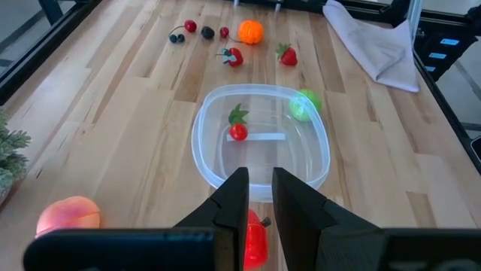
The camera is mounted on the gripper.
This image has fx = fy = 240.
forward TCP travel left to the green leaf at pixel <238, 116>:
266 millimetres
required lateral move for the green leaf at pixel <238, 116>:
left
